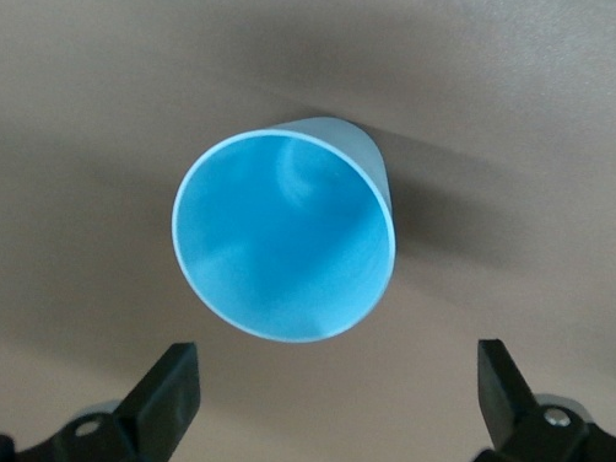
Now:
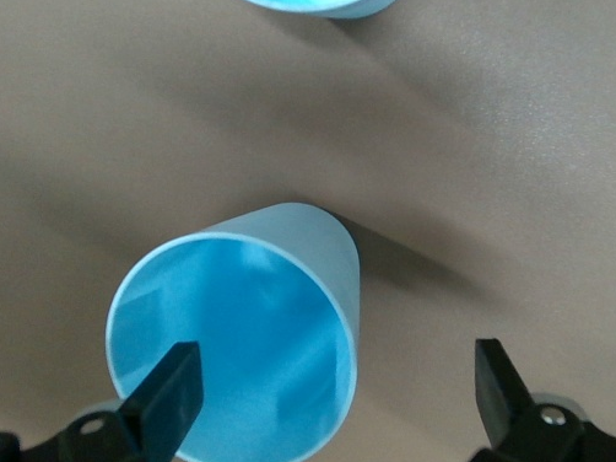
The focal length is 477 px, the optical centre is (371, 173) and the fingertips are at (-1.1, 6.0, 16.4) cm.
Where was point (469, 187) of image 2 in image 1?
[475, 75]
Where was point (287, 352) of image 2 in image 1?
[334, 251]
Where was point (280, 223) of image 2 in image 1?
[307, 126]
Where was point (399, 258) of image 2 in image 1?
[421, 155]
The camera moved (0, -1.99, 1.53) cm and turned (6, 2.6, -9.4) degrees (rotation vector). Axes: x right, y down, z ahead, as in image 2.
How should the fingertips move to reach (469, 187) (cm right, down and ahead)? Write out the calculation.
In image 1: (475, 75)
Lens distortion: small
Corrected for the turn = (475, 75) rotated by (-6, -2.6, 9.4) degrees = (462, 143)
Disparity in y = 143 - 187 = -44 px
Pixels from centre = 143 - 173 = -30 px
Depth = (focal length * move down - pixels from centre * move ahead) / disparity = (477 * (-1.99) - (-30) * 1.53) / (-44) = (-949.23 - (-45.9)) / (-44) = -903.33 / (-44) = 20.5 cm
Right of the camera = (x - centre x) * depth / focal length = (469 - 371) * 20.5 / 477 = 4.2 cm
Down from the camera = (y - centre y) * depth / focal length = (187 - 173) * 20.5 / 477 = 0.6 cm
From the fingertips = (right, down, depth) - fingertips = (4.2, 0.6, 20.5) - (-1.1, 6.0, 16.4) = (5.3, -5.4, 4.1) cm
If I closed now, would that point be between the fingertips? no
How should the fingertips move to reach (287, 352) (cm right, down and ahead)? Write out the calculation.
In image 1: (334, 251)
Lens distortion: small
Corrected for the turn = (334, 251) rotated by (-6, -2.6, 9.4) degrees = (294, 295)
Disparity in y = 295 - 352 = -57 px
Pixels from centre = 295 - 173 = 122 px
Depth = (focal length * move down - pixels from centre * move ahead) / disparity = (477 * (-1.99) - 122 * 1.53) / (-57) = (-949.23 - 186.66) / (-57) = -1135.89 / (-57) = 19.9 cm
Right of the camera = (x - centre x) * depth / focal length = (287 - 371) * 19.9 / 477 = -3.5 cm
Down from the camera = (y - centre y) * depth / focal length = (352 - 173) * 19.9 / 477 = 7.5 cm
From the fingertips = (right, down, depth) - fingertips = (-3.5, 7.5, 19.9) - (-1.1, 6.0, 16.4) = (-2.4, 1.5, 3.5) cm
If I closed now, would that point be between the fingertips? no
